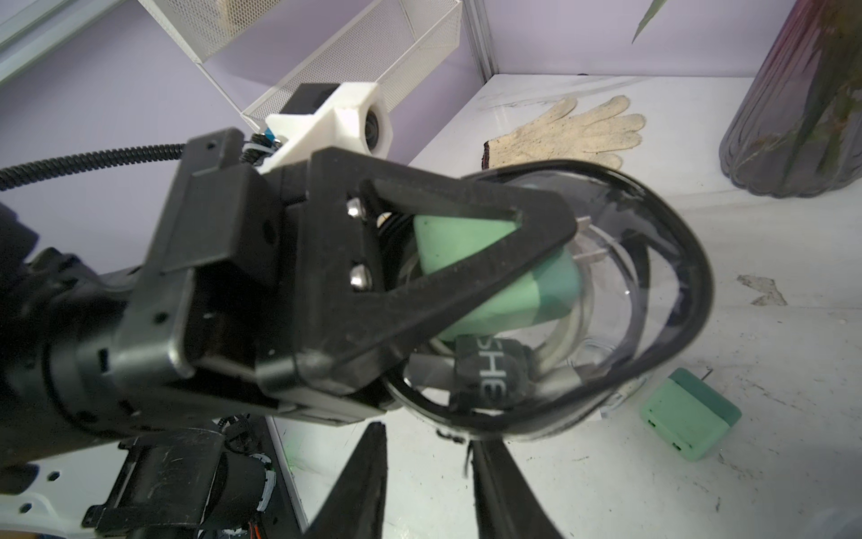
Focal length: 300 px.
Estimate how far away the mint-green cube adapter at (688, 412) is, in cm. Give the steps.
Physical span ≈ 4.9 cm
Edge pixels: (664, 440), (712, 388)
Span in pixels = √((712 - 664)² + (440 - 388)²) = 71 px
Depth = focal length · physical span / span in pixels = 300 · 4.9 / 71 = 20.7 cm
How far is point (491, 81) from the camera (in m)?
0.658
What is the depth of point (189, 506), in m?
0.250
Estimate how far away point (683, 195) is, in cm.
33.2
